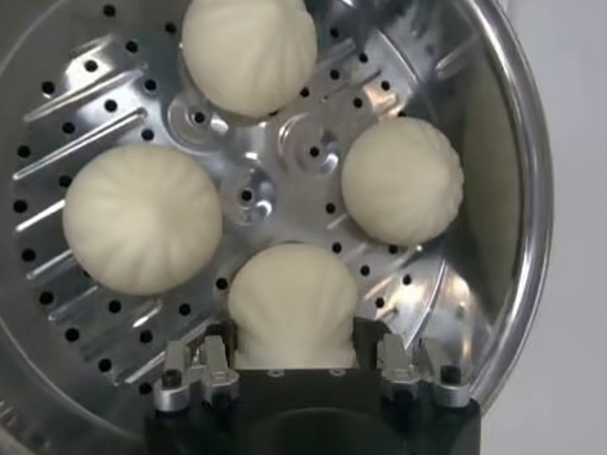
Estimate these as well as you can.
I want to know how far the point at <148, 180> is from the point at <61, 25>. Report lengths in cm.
About 10.7 cm.
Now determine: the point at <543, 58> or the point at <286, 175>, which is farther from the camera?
The point at <543, 58>.
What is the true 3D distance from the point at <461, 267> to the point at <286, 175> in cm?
About 11.8 cm.
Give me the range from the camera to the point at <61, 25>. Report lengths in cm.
About 21.3 cm.
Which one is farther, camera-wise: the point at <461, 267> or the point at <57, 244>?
The point at <461, 267>.
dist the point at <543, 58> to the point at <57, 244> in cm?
About 47.7 cm.
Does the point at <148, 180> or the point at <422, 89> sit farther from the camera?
The point at <422, 89>.
